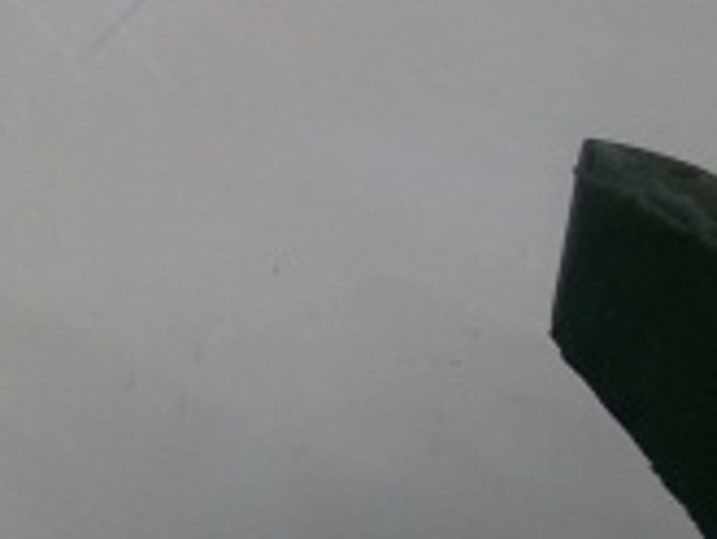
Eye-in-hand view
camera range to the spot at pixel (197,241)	188 mm
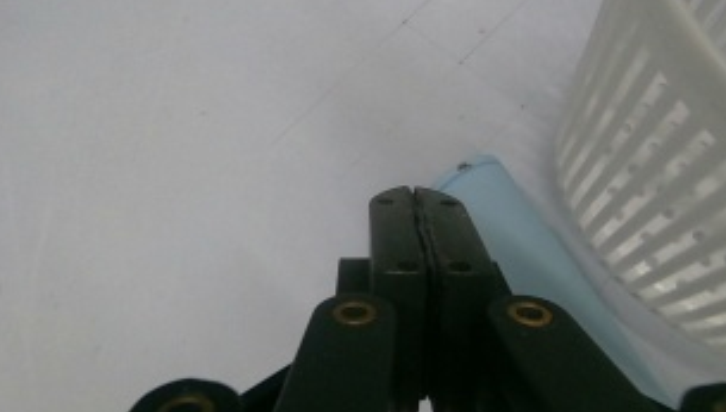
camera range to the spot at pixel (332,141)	194 mm
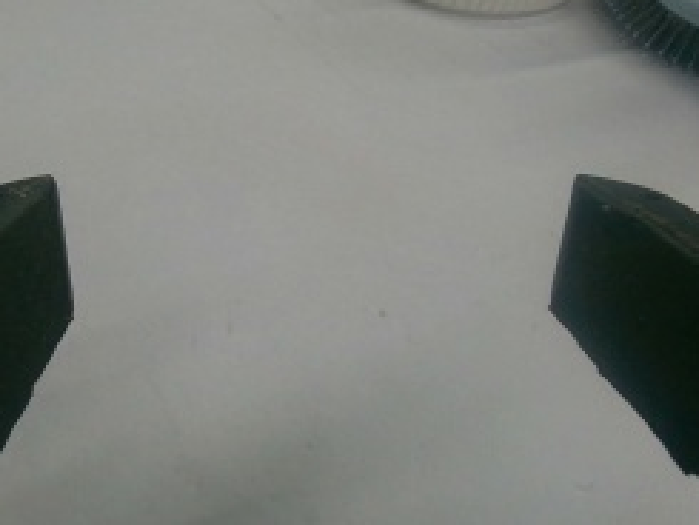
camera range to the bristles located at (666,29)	337 mm
